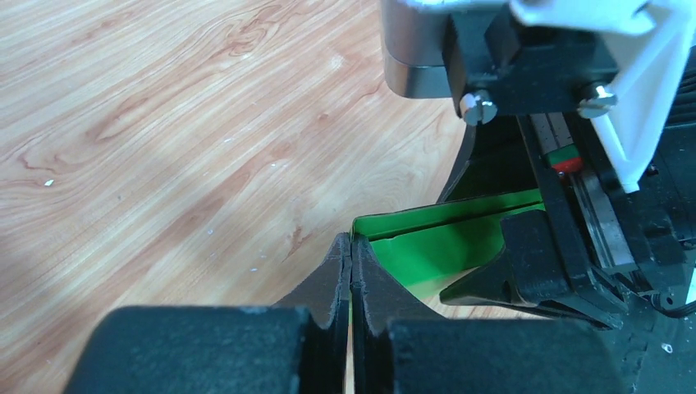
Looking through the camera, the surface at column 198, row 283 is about 23 cm away.
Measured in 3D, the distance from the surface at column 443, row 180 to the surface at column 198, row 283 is 21 cm.
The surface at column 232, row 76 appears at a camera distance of 30 cm.
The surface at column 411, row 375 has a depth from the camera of 3 cm.
